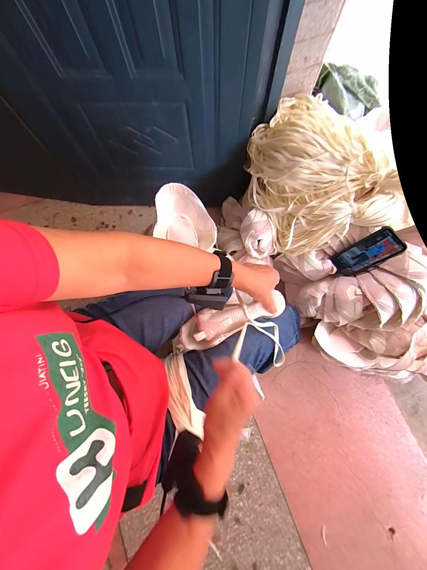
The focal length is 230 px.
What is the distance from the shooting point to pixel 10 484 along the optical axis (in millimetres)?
146

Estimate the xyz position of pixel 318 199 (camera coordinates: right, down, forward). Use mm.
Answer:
(280, -227, 604)

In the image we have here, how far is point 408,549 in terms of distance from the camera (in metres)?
0.720

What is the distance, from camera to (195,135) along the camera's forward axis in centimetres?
67.7

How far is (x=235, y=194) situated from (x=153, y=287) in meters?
0.796

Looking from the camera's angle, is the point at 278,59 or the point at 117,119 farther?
the point at 117,119

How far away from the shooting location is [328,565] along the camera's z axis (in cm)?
70.4

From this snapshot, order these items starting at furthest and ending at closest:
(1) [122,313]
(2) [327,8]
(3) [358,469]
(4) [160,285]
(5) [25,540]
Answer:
(3) [358,469], (2) [327,8], (1) [122,313], (4) [160,285], (5) [25,540]

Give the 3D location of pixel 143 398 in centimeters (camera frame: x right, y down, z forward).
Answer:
(-10.5, 16.9, 33.7)

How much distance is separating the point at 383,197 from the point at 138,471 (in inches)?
29.09

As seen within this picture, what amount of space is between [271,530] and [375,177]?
108.6cm

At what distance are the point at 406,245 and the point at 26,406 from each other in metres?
0.769

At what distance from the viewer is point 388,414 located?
32.34 inches

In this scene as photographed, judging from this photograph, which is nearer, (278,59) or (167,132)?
(278,59)

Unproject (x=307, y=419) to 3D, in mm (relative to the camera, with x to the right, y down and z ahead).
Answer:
(337, 483, 813)

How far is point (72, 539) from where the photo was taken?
16.1 centimetres

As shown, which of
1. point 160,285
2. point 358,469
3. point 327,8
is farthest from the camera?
point 358,469

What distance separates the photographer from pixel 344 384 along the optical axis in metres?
0.839

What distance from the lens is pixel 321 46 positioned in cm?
57.5

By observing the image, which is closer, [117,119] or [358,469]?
[117,119]

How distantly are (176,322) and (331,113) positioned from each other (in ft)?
2.241

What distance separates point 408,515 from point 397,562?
13.3 centimetres

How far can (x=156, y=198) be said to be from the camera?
1.677 feet
